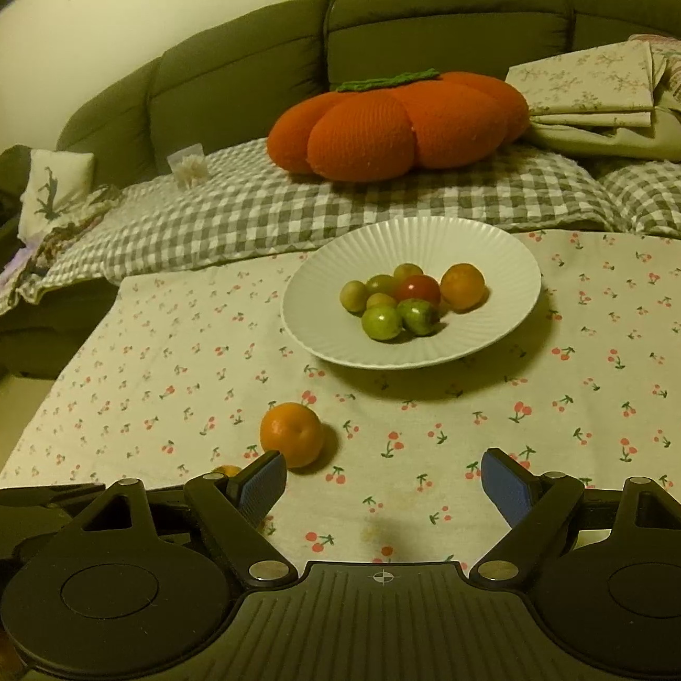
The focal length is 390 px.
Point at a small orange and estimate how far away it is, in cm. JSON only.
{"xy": [292, 429], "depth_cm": 23.3}
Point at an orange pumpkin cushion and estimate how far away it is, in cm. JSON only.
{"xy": [449, 119], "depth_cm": 36.6}
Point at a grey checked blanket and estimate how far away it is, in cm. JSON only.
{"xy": [251, 211], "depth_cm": 46.1}
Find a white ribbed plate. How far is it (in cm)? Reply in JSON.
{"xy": [332, 334], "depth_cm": 29.7}
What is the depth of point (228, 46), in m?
0.741
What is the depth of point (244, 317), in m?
0.380
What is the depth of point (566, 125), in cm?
46.6
